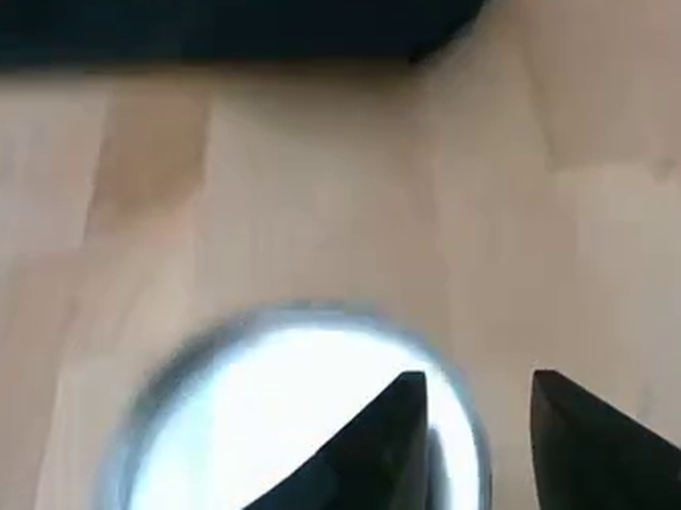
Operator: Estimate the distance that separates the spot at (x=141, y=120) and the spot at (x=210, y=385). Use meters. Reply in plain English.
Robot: A string stretched from the spot at (x=141, y=120) to the spot at (x=210, y=385) would measure 0.210 meters.
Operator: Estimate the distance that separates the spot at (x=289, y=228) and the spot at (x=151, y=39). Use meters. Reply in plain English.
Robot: A string stretched from the spot at (x=289, y=228) to the spot at (x=151, y=39) would measure 0.117 meters.
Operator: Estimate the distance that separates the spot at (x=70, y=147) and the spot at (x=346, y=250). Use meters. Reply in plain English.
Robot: A string stretched from the spot at (x=70, y=147) to the spot at (x=346, y=250) would measure 0.140 meters.
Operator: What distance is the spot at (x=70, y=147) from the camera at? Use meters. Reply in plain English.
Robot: The spot at (x=70, y=147) has a depth from the camera of 0.304 meters.
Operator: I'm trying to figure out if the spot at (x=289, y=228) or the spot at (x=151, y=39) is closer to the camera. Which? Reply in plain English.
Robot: In this photo, of the spot at (x=289, y=228) and the spot at (x=151, y=39), the one closer to the camera is the spot at (x=289, y=228).
